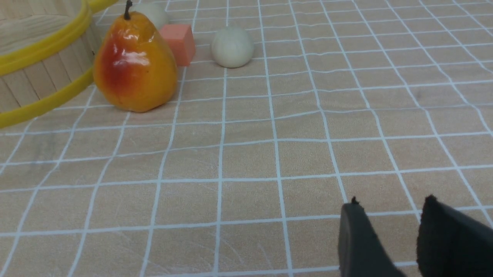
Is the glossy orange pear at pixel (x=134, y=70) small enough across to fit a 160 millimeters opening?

Yep.

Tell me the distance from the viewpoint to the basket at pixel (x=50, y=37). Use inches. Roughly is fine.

Around 14 inches.

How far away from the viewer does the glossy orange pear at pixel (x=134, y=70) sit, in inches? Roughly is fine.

Around 13 inches.

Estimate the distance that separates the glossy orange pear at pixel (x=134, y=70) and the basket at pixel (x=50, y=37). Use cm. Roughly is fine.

Around 10 centimeters.

